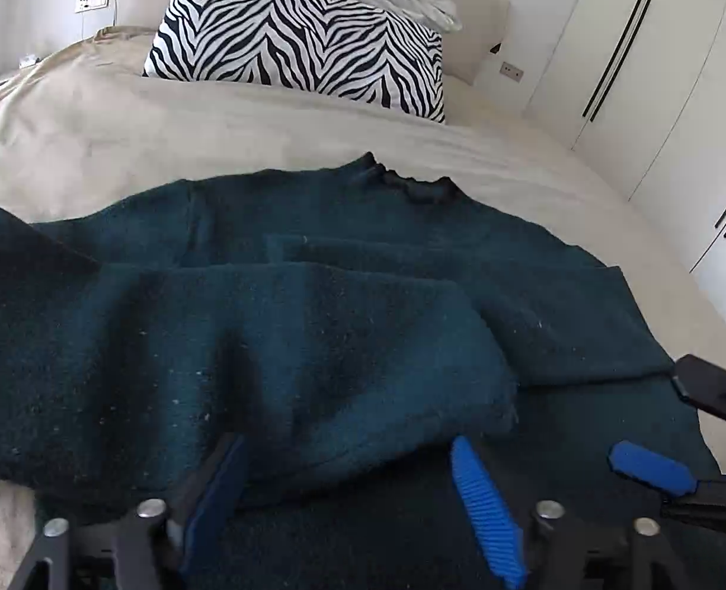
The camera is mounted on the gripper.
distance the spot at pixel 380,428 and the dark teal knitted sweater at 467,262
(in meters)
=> Around 0.159 meters, point to point.
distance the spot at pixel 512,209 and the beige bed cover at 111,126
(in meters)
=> Around 0.465 meters, point to point.
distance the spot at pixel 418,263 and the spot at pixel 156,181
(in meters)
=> Around 0.202 meters, point to point.
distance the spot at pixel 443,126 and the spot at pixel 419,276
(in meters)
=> Around 0.500 meters, point to point.
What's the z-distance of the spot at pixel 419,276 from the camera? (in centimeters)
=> Roughly 23.0 centimeters from the viewpoint.
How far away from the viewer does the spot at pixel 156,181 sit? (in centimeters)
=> Looks like 23.5 centimeters.
